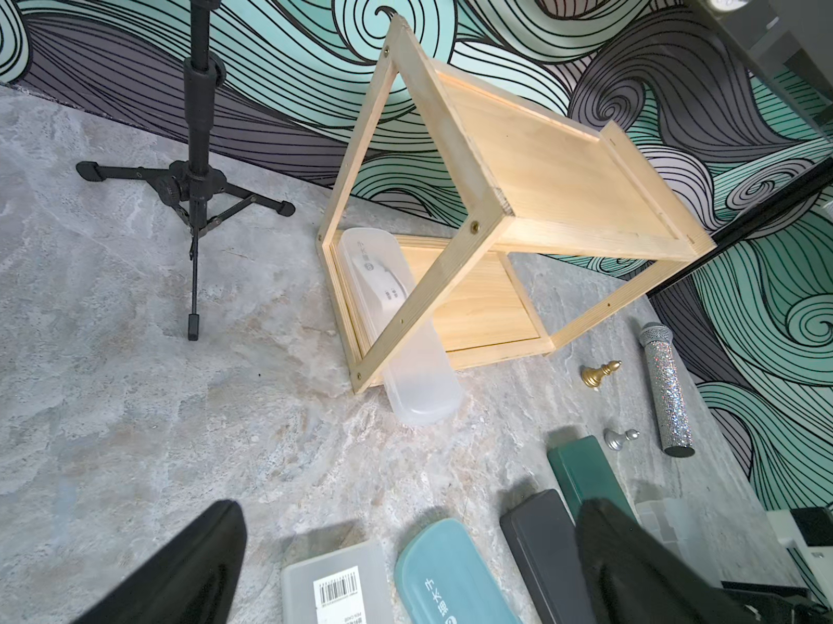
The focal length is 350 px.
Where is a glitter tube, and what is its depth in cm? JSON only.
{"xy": [655, 336], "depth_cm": 62.7}
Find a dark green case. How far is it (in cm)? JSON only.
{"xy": [585, 477], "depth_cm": 39.7}
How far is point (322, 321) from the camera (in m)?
0.368
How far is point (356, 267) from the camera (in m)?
0.370
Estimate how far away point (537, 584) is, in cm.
31.2
